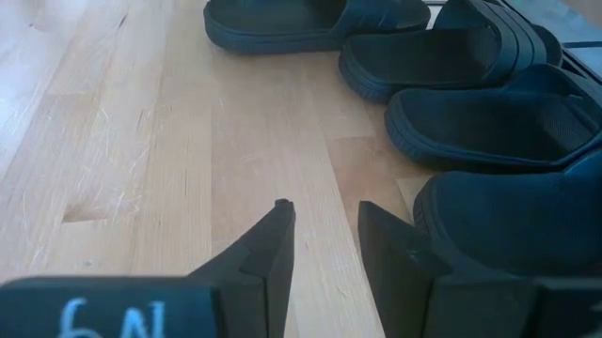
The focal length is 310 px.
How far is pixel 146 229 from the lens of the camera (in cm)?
20.4

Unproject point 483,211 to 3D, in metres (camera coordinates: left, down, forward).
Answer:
(-0.118, 0.028, 0.197)

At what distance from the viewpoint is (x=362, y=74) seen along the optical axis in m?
0.282

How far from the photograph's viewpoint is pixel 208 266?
62mm

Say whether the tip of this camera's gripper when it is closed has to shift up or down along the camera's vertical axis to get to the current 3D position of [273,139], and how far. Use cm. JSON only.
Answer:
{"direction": "up", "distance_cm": 4.4}

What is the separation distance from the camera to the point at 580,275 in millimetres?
180

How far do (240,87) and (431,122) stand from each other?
0.177 m

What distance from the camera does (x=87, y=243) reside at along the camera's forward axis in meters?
0.195

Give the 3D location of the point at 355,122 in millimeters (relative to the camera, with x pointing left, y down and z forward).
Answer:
(-50, -43, 287)

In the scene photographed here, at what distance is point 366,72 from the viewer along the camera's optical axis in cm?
28.1

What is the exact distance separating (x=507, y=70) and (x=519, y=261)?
18.5cm

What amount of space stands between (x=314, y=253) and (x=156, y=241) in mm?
105

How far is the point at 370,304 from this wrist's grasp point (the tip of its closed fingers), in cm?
11.1

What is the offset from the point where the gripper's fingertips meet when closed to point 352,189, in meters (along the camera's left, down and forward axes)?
(-0.030, -0.002, 0.132)

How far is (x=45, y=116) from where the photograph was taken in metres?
0.253

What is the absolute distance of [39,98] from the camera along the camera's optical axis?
10.40 inches

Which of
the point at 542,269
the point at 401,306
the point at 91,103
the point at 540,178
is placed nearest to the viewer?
the point at 401,306

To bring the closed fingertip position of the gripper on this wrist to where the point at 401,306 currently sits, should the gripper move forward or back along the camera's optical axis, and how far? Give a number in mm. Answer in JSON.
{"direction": "back", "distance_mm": 38}

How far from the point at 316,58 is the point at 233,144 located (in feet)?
0.498

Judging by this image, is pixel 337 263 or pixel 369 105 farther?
pixel 369 105

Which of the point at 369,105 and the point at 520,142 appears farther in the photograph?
the point at 369,105

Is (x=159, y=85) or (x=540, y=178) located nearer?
(x=540, y=178)

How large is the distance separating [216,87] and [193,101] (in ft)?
0.093

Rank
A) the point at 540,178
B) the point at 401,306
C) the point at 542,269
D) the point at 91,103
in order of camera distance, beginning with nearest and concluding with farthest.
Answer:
the point at 401,306
the point at 542,269
the point at 540,178
the point at 91,103

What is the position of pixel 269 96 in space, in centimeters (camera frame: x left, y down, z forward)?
(3.1, -7.0, 29.6)

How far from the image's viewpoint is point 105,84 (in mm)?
282

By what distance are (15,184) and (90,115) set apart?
7.5cm
